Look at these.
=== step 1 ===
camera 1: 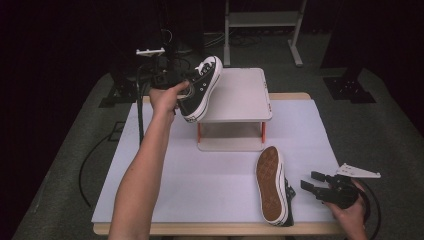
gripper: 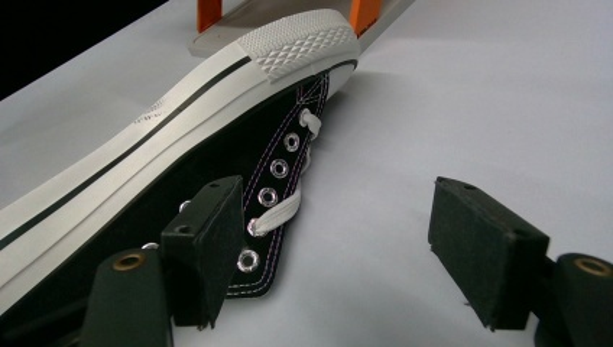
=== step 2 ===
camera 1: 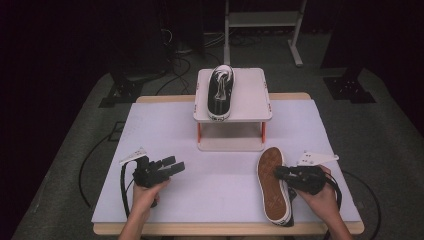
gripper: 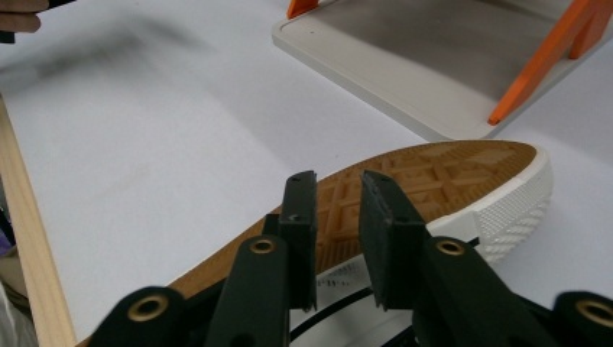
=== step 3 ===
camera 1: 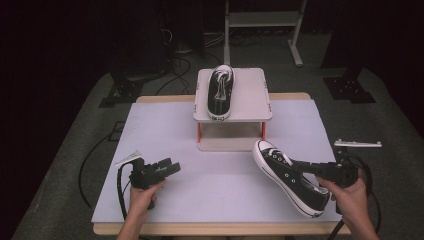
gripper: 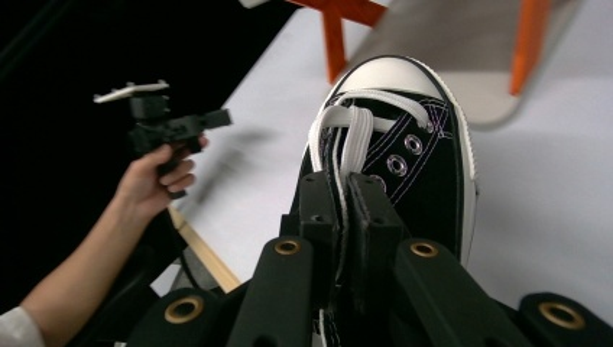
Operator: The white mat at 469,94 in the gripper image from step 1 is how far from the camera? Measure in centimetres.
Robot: about 18.8 centimetres
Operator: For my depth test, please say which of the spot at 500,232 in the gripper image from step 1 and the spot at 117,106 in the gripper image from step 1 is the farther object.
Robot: the spot at 117,106 in the gripper image from step 1
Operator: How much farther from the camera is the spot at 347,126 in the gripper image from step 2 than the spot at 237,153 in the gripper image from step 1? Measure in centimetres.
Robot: 8.9 centimetres
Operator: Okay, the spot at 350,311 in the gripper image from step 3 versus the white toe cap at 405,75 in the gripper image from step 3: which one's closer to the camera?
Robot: the spot at 350,311 in the gripper image from step 3
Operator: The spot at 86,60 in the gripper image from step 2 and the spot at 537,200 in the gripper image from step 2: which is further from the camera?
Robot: the spot at 86,60 in the gripper image from step 2
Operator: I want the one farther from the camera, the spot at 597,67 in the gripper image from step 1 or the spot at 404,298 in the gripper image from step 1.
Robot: the spot at 597,67 in the gripper image from step 1
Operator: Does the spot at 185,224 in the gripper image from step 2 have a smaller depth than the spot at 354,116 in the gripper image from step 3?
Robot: no
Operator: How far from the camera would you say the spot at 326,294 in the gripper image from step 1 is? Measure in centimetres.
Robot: about 13.3 centimetres
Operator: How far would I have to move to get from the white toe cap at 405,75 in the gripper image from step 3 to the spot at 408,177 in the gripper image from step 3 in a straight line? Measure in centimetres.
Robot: about 6.5 centimetres
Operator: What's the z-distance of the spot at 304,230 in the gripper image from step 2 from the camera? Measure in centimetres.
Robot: about 6.8 centimetres
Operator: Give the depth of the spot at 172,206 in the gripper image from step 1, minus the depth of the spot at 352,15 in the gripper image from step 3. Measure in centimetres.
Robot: -27.9 centimetres
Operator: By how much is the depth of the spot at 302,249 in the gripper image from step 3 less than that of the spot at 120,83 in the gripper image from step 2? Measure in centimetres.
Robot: 24.3 centimetres
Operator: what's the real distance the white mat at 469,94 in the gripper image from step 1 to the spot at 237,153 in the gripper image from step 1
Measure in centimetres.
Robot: about 14.1 centimetres
